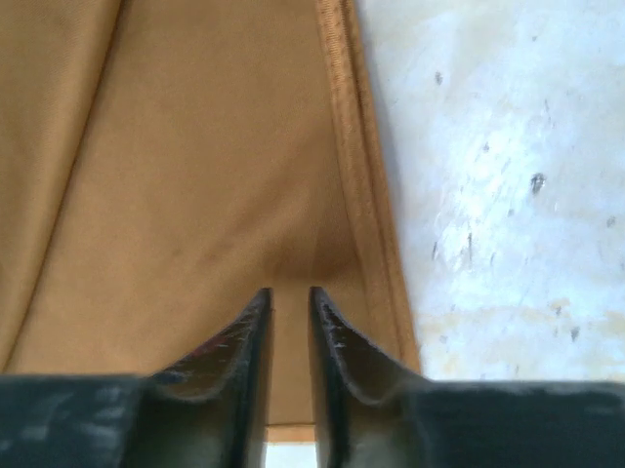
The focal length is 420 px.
(1) What depth would a depth sensor at the camera report for point (192, 228) (inches)?
Solution: Maybe 6.3 inches.
(2) Can you tell how far point (404, 64) is from the camera (inches)?
Solution: Around 5.0 inches.
(3) camera to point (527, 69) distance pls
I need it in inches.
Solution: Roughly 4.8 inches from the viewpoint.
(4) I want to know how far point (486, 216) is from the camera. I need it in inches.
Solution: It's about 5.4 inches away.
(5) Given 6.3 inches, is point (588, 97) nearer the camera than that? Answer yes or no.
Solution: yes
(6) Estimate how far from the lens point (229, 109) is. I need it in inches.
Solution: Somewhere near 5.5 inches.
(7) From the camera's point of view, is point (307, 78) more than 3 inches away? Answer yes or no.
Solution: yes
